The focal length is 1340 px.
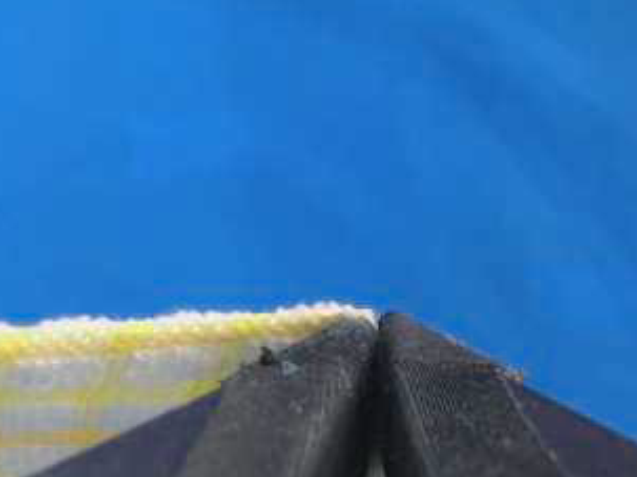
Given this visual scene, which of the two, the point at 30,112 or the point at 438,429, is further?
the point at 30,112

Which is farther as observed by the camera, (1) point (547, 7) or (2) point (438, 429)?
(1) point (547, 7)

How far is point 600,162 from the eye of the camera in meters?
0.337

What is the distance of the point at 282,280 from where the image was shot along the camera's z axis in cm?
31.5

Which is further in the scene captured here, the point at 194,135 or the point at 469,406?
the point at 194,135

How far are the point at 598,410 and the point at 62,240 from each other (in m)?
0.130

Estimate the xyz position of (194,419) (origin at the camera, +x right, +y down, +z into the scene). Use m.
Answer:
(-0.011, 0.016, 0.120)

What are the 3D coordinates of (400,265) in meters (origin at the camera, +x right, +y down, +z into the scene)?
(0.020, 0.007, 0.319)

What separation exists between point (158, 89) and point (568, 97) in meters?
0.105

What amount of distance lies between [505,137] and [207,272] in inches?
3.31

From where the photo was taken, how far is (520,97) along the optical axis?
0.345 meters

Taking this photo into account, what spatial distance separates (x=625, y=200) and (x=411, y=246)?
57 millimetres

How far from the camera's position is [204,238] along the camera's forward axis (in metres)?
0.318

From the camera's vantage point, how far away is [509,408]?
0.399 feet

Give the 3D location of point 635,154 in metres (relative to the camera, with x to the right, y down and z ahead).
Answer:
(0.081, -0.021, 0.339)

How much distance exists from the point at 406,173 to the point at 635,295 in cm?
6.3

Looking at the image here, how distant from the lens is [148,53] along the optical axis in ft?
1.120

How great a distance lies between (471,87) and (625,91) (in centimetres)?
4.1

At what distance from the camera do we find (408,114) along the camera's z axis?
1.114 feet

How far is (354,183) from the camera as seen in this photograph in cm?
32.8

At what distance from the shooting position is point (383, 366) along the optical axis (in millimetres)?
147
